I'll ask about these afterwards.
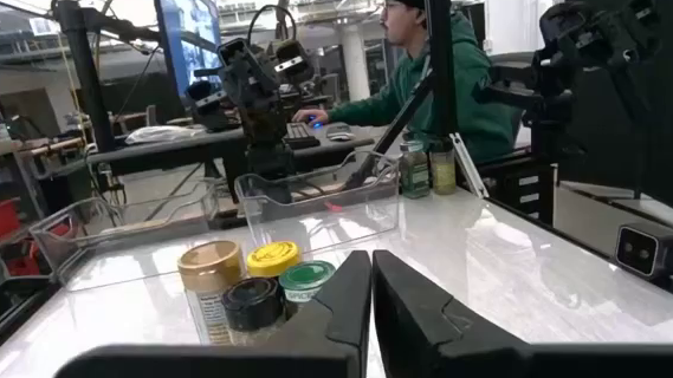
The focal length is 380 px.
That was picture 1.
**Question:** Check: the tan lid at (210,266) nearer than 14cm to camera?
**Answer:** No.

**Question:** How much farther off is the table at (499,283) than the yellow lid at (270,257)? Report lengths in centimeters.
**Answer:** ~10.4cm.

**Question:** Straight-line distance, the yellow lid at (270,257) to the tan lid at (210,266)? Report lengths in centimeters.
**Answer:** ~5.2cm.

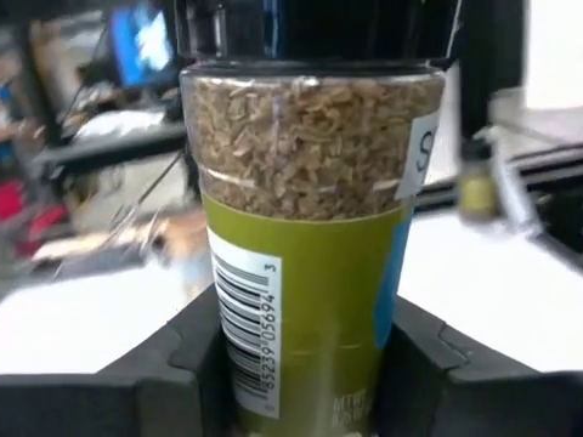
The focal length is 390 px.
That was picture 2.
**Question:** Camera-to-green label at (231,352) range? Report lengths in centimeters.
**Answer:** ~7.4cm.

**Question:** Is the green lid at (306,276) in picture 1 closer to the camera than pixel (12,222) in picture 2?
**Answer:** Yes.

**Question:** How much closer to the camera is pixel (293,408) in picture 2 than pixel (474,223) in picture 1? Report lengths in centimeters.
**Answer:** 54.1cm.

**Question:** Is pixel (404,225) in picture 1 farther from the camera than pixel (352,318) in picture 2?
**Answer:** Yes.

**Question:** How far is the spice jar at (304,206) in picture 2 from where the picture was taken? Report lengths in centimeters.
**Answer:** ~5.6cm.

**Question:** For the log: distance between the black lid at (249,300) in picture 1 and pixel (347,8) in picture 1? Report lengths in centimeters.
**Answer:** ~438.7cm.

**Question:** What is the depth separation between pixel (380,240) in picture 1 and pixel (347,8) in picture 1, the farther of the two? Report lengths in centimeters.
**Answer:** ~356.0cm.

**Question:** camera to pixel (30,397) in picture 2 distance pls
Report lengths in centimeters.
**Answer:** ~3.3cm.

